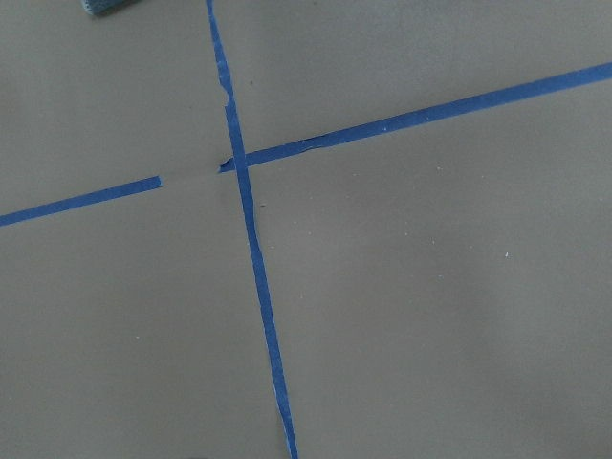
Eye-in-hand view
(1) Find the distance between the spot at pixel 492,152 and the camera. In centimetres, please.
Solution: About 30 centimetres.
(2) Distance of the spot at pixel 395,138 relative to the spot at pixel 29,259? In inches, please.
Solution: About 13 inches.
